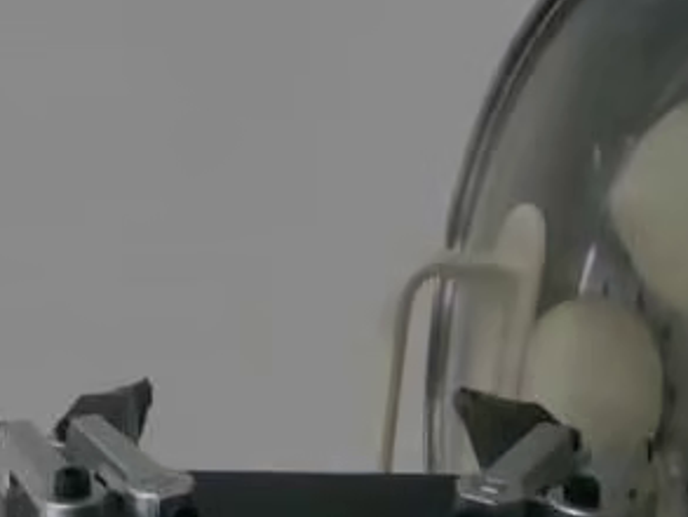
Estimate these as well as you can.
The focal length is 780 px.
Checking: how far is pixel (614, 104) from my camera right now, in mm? I'd say 326 mm.
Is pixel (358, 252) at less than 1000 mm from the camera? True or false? true
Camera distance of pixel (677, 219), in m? The depth is 0.272 m.
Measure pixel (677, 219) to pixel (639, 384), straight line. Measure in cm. Somewhere around 8.4 cm.
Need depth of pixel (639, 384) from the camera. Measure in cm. It's roughly 32.6 cm from the lens.
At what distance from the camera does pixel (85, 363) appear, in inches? About 23.0 in from the camera.
